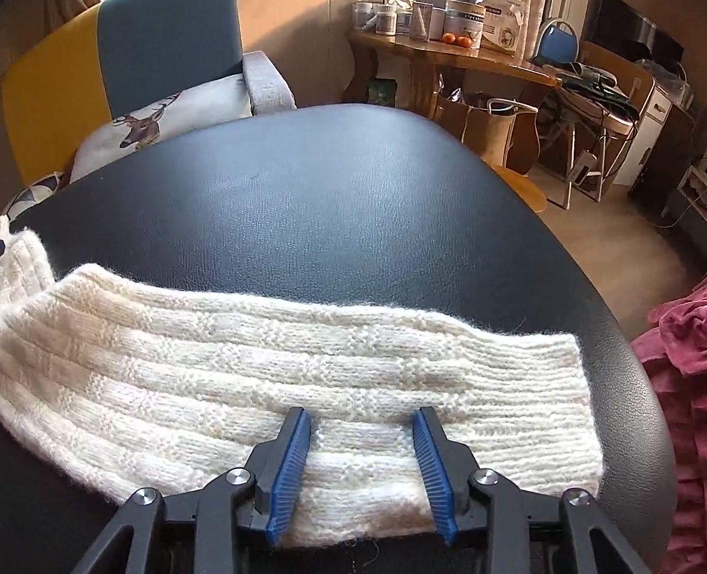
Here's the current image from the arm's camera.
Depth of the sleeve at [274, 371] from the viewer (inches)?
5.3

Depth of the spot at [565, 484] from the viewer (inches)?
3.8

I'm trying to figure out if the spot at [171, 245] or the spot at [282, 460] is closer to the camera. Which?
spot at [282, 460]

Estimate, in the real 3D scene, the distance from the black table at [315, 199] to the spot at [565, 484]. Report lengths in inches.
8.9

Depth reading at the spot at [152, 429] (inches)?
4.5

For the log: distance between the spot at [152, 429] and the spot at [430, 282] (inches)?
6.3

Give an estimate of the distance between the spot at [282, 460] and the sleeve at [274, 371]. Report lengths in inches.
2.1

